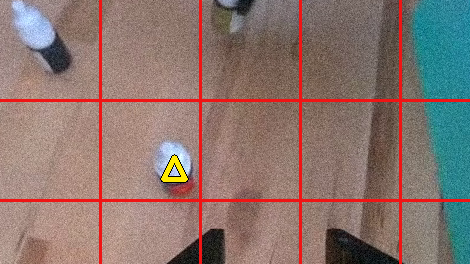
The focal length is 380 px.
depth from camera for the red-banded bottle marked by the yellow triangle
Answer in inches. The camera is 7 in from the red-banded bottle marked by the yellow triangle.
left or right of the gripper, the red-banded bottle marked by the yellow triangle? Easy: left.
